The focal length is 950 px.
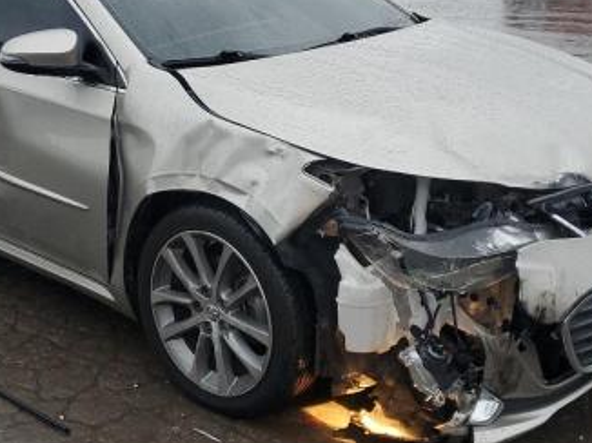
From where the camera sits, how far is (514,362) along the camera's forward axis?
9.21 ft

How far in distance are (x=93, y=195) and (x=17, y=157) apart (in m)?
0.47

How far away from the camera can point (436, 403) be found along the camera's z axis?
2.90 m

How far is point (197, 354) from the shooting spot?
131 inches

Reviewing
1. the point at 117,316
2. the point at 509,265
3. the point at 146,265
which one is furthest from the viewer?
the point at 117,316

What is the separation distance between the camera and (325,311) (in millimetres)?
2985

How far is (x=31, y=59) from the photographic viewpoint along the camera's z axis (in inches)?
130

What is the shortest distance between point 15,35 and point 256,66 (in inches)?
41.8

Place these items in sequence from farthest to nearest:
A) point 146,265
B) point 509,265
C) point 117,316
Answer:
1. point 117,316
2. point 146,265
3. point 509,265

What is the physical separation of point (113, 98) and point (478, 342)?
1507 mm

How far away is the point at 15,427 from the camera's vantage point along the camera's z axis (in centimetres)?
328

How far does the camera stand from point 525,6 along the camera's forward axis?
14.1 metres

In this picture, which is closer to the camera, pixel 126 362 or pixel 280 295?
pixel 280 295

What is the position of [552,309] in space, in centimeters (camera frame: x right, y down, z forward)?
(72, 24, 274)

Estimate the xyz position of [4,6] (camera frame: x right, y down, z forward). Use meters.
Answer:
(-1.22, -0.90, 3.88)

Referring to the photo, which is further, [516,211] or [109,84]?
[109,84]

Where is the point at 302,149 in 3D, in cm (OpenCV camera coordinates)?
(2, -22, 291)

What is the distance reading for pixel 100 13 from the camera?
3529 mm

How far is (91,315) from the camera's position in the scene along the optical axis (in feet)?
13.5

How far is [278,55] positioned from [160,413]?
1387 mm

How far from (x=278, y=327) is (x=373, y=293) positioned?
36 centimetres

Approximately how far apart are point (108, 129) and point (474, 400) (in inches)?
60.5
